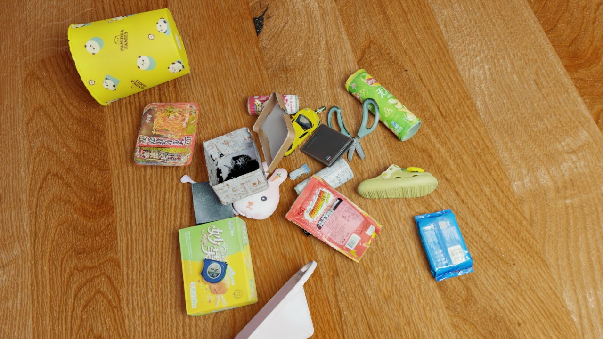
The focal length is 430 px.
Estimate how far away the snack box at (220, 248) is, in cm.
104.9
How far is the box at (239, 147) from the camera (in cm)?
107.3
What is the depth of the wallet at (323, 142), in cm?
111.1
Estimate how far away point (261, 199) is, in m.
1.081
